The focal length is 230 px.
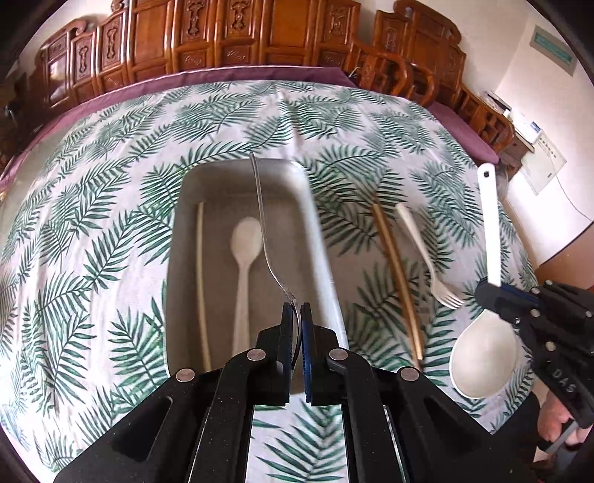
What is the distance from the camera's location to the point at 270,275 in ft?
0.707

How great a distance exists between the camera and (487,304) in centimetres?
11.3

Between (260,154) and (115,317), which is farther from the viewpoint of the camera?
(260,154)

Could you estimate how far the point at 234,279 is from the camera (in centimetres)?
20.8

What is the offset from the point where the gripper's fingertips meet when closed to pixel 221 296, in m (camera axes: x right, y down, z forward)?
(-0.069, 0.005, 0.067)

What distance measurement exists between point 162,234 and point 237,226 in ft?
0.285

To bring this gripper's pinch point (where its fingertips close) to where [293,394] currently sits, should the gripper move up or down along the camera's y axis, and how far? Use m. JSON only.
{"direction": "down", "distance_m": 0.084}

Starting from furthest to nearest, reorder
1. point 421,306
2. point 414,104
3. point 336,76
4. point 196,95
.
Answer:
point 336,76, point 414,104, point 196,95, point 421,306

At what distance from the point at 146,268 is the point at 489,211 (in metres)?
0.301

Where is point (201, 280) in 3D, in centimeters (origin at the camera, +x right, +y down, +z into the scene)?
(-9.0, 2.6, 20.1)

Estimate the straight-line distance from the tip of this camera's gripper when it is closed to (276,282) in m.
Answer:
0.085

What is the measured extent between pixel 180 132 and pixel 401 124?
0.468 meters

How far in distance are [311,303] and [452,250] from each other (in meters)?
0.223

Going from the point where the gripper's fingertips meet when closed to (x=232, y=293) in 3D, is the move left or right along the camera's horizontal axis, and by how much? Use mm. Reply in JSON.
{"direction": "left", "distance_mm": 59}

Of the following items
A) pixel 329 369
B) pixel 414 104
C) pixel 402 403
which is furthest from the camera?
pixel 414 104

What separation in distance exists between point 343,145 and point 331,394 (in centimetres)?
36.1

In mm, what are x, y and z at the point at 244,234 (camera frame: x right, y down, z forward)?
(-53, -19, 230)

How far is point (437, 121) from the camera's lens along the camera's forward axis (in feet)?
1.716

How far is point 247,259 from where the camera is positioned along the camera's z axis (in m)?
0.219

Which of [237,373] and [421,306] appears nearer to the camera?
[237,373]

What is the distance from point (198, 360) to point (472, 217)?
453 millimetres

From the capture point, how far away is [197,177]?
206mm

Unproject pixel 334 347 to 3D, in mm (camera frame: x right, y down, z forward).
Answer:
(15, 38, 86)

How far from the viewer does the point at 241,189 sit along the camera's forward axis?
9.56 inches

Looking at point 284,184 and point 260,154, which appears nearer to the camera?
point 284,184

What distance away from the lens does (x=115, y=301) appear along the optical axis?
0.176 m

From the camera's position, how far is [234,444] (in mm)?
41
